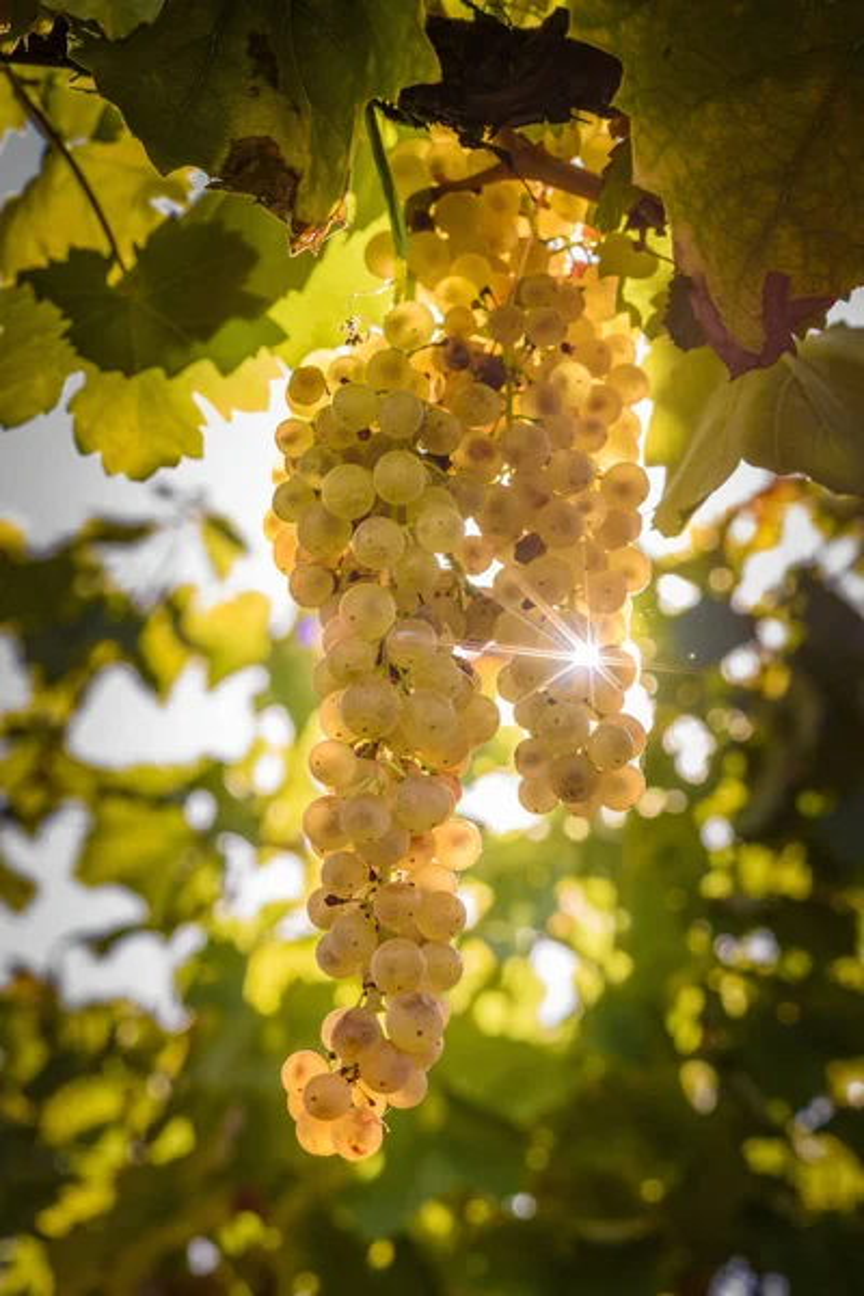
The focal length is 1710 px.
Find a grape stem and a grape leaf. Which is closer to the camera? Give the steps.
Grape stem: at (389, 197), depth ≈ 45.0 cm
Grape leaf: at (163, 303), depth ≈ 51.6 cm
Compare the depths: 45.0 < 51.6
Answer: grape stem
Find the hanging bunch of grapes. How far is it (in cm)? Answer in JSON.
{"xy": [439, 588], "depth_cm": 43.9}
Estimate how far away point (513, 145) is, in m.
0.457
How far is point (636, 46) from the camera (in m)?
0.392
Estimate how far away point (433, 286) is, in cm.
48.5
